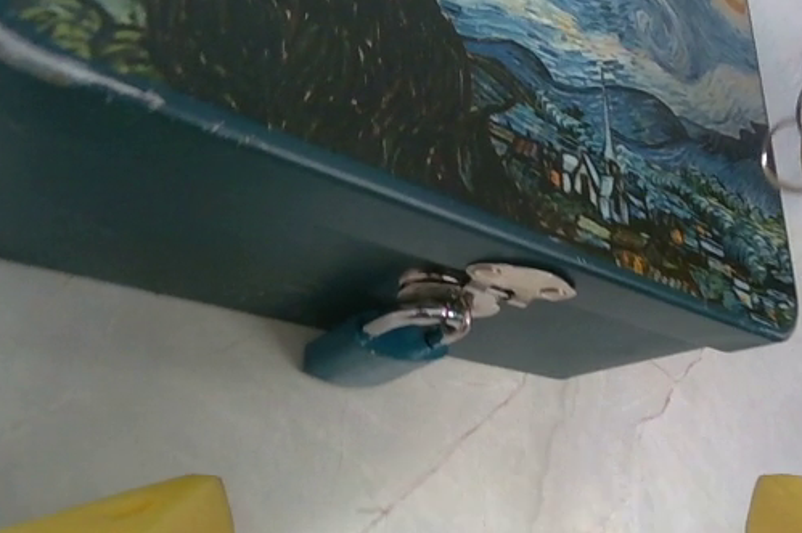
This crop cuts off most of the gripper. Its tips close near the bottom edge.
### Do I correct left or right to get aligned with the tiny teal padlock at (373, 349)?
Left, judging by the image.

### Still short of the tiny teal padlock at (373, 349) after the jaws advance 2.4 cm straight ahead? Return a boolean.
True

